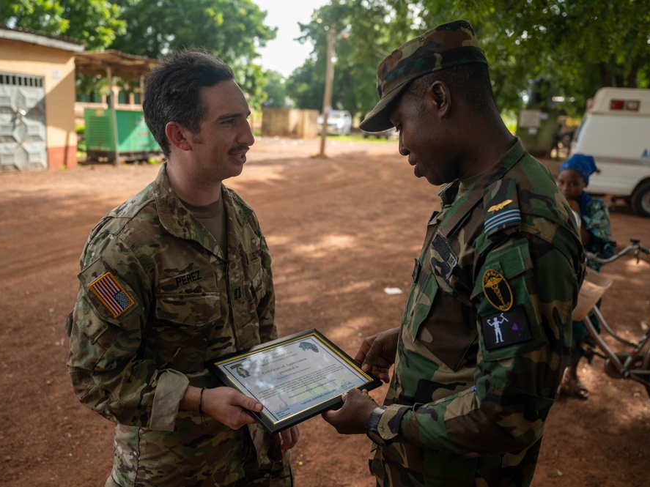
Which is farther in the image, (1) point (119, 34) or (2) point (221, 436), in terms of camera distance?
(1) point (119, 34)

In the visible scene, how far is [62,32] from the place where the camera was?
17.6m

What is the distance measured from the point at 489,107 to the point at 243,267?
1.19 meters

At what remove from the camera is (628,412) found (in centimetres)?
387

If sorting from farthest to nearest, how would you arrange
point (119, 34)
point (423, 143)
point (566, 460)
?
point (119, 34), point (566, 460), point (423, 143)

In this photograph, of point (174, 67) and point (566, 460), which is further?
point (566, 460)

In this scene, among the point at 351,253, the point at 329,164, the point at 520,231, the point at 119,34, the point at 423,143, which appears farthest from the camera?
the point at 119,34

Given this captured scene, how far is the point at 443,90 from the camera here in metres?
1.40

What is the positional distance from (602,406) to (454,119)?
3577mm

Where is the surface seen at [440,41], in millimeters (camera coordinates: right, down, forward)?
(340, -598, 1427)

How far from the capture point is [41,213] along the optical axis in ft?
28.5

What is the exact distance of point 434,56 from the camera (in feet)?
4.64

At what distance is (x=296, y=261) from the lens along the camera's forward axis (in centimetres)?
692

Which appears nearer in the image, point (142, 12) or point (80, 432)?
point (80, 432)

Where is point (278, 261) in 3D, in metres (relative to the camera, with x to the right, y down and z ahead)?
(-0.65, 0.26, 6.82)

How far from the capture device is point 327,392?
5.80ft

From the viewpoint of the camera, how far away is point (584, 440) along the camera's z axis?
351cm

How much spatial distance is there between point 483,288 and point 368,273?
5.39 meters

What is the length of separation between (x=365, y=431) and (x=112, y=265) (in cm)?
101

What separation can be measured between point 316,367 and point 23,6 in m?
19.2

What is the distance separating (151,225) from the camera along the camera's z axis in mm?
1778

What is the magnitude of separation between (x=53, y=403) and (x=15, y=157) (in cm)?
1138

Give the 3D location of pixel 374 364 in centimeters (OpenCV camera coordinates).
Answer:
(21, 51, 203)
